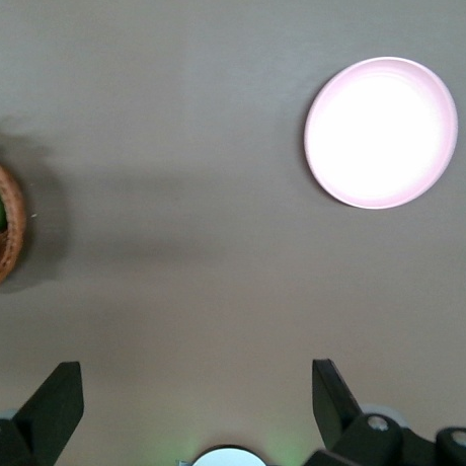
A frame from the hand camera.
will need to grip the pink plate, how wide is it
Answer in metres. Roughly 0.200m.
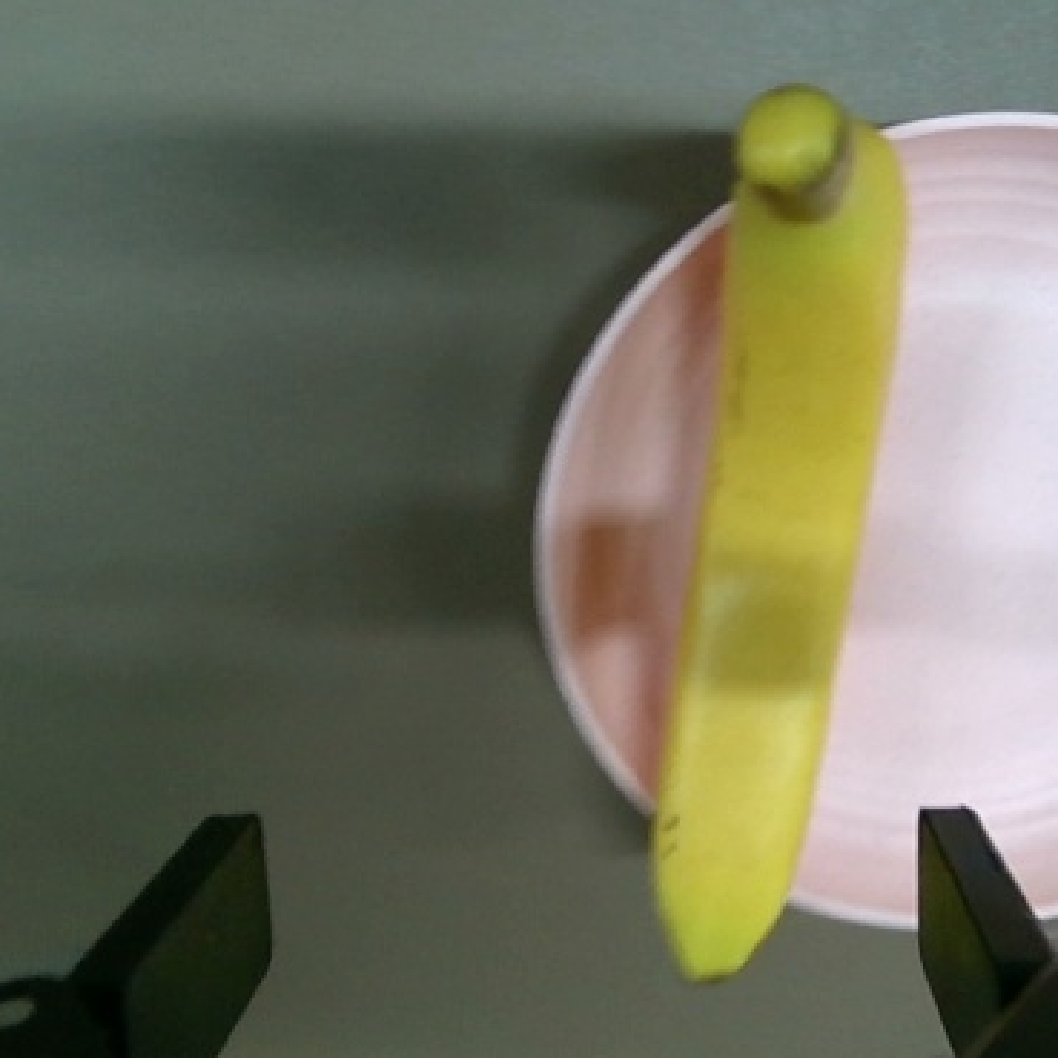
will need to grip the banana, how wide is it
Answer in metres. Roughly 0.032m.
